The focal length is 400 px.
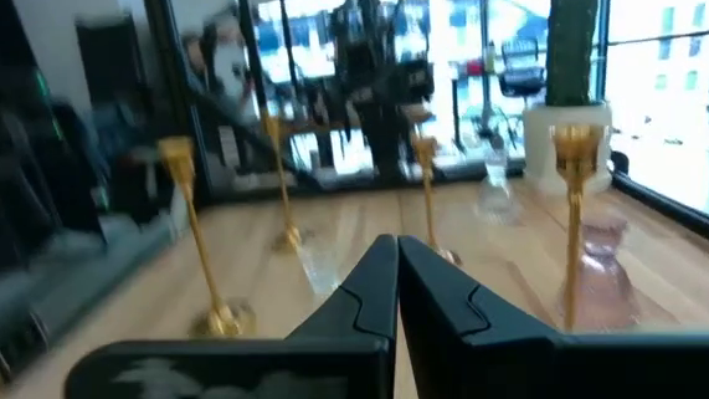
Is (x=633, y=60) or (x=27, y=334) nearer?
(x=27, y=334)

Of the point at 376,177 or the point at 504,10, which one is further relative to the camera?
the point at 504,10

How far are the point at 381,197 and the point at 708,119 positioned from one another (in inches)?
167.26

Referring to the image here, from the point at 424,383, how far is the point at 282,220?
2.038ft

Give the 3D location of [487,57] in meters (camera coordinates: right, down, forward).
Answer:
(1.373, -1.463, 4.088)

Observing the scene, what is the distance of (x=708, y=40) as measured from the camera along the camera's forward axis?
3635mm

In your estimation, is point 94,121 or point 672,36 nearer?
point 94,121

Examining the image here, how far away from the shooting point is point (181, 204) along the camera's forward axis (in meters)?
0.715

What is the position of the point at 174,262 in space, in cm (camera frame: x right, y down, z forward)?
(-25.7, 9.0, 58.5)

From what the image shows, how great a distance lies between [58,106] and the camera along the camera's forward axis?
74.4 centimetres

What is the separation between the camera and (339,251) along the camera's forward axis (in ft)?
1.812

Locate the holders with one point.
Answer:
[429, 200]

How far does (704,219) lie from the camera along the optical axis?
47.3cm

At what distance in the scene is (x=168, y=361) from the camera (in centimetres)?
3.4

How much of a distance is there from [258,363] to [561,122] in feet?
2.119

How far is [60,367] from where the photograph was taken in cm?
39.6

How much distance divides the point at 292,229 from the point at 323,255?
0.077m

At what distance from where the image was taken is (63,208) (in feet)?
2.521
